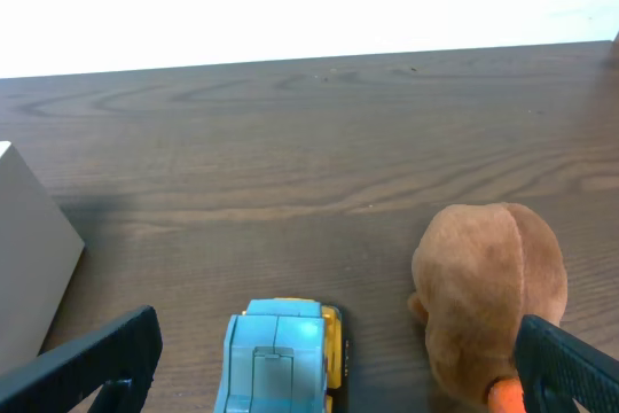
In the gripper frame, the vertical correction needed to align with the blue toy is 2.0 inches down.
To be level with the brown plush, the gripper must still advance 3.2 inches.
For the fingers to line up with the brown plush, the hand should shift 3.0 inches right.
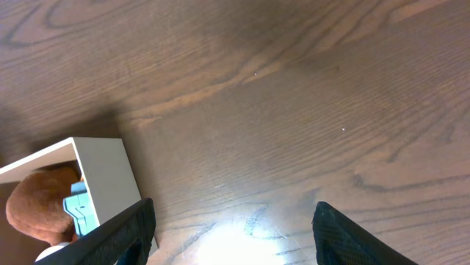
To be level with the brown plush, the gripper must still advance 6.4 inches.
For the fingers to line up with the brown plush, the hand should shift 10.2 inches left.
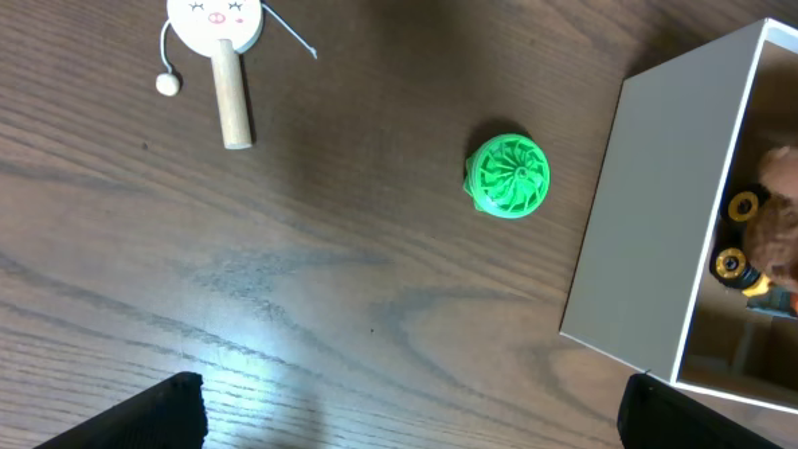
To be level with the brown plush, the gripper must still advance 5.9 inches.
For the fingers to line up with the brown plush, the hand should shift 8.5 inches right.
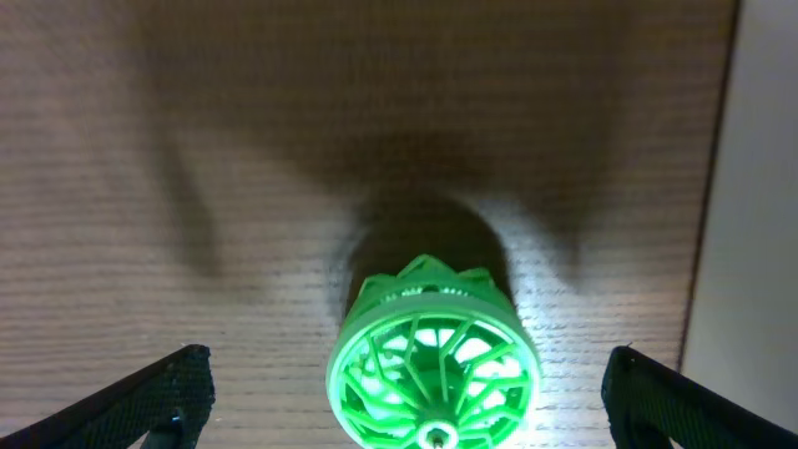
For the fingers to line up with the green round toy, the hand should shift 0.3 inches right.
